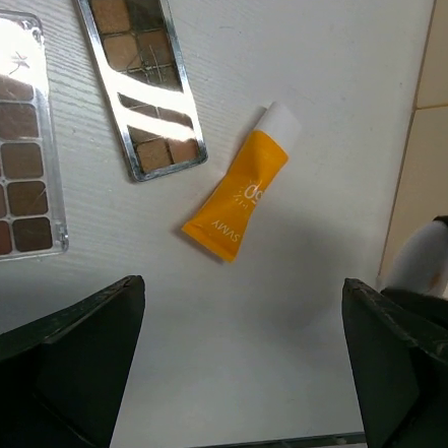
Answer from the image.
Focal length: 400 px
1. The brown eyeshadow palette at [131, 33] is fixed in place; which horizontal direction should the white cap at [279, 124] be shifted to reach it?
Left.
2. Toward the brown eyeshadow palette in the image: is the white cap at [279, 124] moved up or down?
Up.
